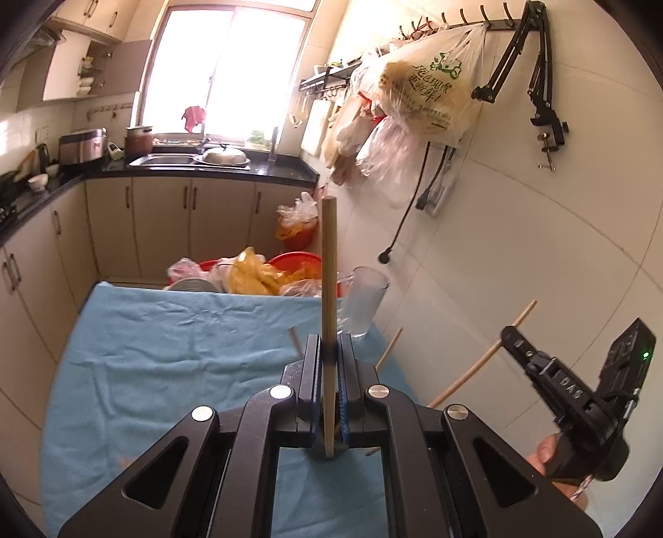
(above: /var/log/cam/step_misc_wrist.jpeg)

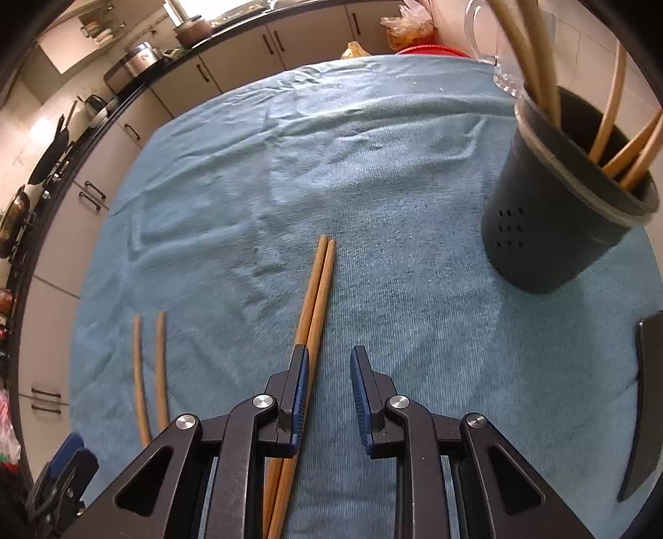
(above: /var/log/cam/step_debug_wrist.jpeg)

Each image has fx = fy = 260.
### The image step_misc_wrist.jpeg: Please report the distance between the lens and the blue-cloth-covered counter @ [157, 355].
Approximately 14.6 inches.

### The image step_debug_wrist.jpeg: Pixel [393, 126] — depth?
Close to 7.6 inches.

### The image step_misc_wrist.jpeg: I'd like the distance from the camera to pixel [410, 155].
Maybe 24.0 inches.

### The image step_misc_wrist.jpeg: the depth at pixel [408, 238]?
Around 27.2 inches.

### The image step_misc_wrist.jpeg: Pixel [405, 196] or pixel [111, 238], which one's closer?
Pixel [405, 196] is nearer.

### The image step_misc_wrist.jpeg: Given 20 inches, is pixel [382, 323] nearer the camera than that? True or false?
False

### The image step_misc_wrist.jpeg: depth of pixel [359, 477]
Approximately 11.9 inches.

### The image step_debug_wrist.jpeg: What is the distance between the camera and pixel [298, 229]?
I'd say 6.8 inches.

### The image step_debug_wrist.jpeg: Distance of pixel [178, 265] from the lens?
Pixel [178, 265] sits about 7.5 inches away.

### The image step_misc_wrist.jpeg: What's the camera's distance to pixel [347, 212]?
It's 40.7 inches away.

